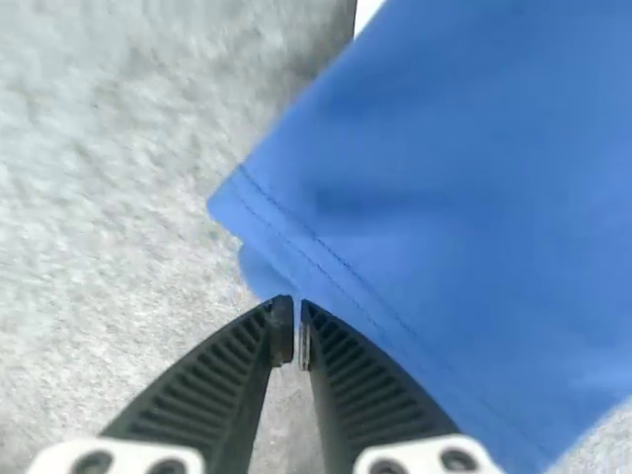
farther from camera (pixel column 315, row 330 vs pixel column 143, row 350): pixel column 143, row 350
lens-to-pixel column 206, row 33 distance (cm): 18.1
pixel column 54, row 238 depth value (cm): 22.0
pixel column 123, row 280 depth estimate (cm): 22.9
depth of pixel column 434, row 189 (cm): 15.0
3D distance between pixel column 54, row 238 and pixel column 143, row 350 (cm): 7.4
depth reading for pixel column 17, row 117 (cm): 19.8
